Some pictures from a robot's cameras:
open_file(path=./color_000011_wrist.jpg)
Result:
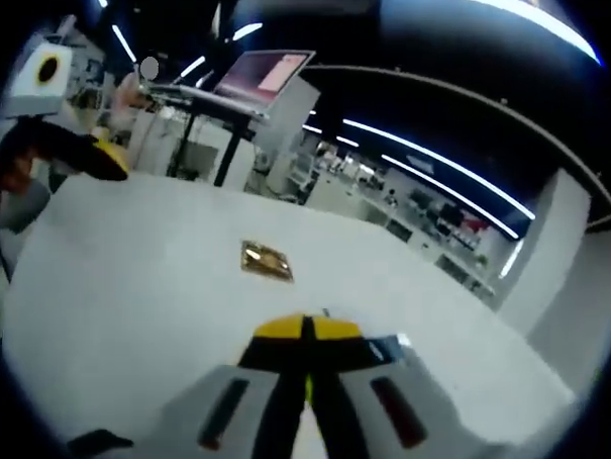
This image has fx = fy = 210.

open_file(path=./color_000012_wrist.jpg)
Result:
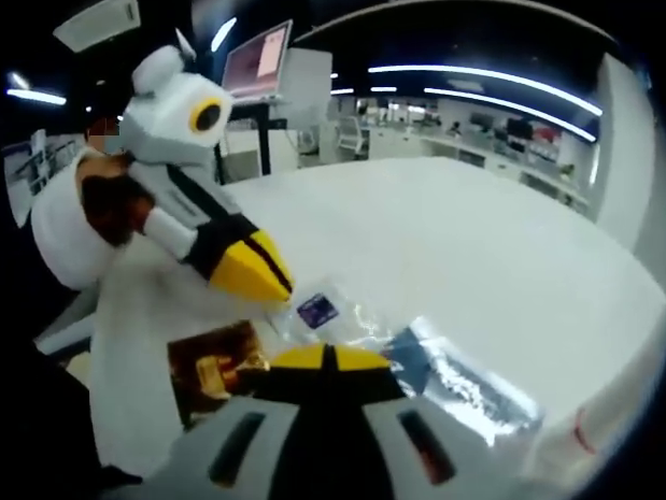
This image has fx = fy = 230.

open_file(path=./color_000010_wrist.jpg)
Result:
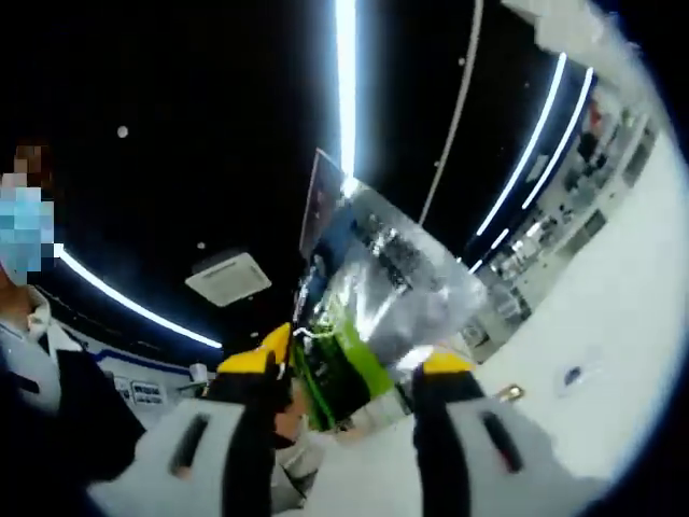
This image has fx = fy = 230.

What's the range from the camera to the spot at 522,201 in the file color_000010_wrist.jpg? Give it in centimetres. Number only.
405.7
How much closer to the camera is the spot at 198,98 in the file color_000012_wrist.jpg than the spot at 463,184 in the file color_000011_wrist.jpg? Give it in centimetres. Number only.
376.7
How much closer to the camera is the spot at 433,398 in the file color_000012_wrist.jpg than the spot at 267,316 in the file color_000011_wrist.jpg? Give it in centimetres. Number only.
9.0
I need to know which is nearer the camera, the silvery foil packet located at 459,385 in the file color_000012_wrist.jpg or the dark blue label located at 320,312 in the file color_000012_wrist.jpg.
silvery foil packet
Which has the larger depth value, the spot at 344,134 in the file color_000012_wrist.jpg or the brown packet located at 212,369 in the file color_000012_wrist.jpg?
spot at 344,134 in the file color_000012_wrist.jpg
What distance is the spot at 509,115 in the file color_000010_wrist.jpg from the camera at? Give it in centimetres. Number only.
243.2
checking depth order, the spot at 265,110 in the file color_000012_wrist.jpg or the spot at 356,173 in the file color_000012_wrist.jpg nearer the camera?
spot at 356,173 in the file color_000012_wrist.jpg
